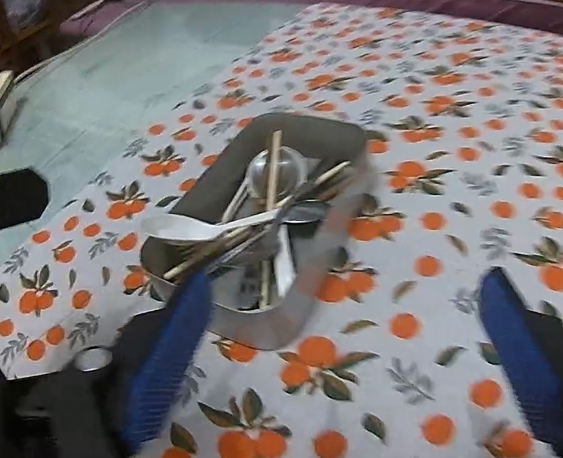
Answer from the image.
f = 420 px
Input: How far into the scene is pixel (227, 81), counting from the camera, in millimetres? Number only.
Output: 586
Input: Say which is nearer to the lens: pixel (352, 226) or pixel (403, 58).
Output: pixel (352, 226)
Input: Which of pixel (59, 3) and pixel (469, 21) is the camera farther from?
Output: pixel (59, 3)
